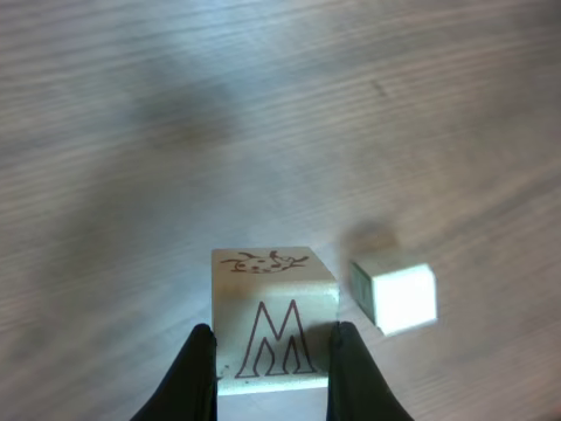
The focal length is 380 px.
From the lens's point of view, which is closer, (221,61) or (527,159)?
(221,61)

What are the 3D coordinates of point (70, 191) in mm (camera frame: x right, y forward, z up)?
(-96, 169, 9)

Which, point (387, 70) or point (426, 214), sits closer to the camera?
point (387, 70)

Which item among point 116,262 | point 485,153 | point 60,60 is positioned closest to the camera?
point 60,60

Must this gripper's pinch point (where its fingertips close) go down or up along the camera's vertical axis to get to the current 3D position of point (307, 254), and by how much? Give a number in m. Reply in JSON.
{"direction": "up", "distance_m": 0.021}

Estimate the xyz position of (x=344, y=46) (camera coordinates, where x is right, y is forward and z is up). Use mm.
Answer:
(30, 179, 77)

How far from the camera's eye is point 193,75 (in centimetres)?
16.8

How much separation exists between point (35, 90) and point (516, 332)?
31.0cm

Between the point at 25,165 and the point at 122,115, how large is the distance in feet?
0.158

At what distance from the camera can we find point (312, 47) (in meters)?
0.176

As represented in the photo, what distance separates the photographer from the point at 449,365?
25.2 centimetres

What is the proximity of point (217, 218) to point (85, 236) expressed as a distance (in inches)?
2.48

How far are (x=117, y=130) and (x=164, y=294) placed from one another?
0.084 meters

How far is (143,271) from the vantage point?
0.616ft

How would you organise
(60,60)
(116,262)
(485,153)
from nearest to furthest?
(60,60) < (116,262) < (485,153)

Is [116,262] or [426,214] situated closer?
[116,262]

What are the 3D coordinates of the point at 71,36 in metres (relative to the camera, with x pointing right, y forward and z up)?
(-0.086, 0.153, 0.072)

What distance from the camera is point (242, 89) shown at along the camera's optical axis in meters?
0.174

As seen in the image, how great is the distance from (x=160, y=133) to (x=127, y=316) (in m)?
0.095

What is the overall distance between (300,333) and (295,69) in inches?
5.04

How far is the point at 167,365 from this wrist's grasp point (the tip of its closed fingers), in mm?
135

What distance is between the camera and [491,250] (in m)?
0.233

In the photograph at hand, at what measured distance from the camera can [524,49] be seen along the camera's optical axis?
0.659ft

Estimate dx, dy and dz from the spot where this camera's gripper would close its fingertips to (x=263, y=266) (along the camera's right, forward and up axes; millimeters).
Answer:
(0, 8, 19)

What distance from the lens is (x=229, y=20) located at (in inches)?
6.50

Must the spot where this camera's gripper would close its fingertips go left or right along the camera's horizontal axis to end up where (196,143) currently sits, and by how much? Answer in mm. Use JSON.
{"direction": "left", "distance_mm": 35}

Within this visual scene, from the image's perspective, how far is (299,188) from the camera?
194 mm
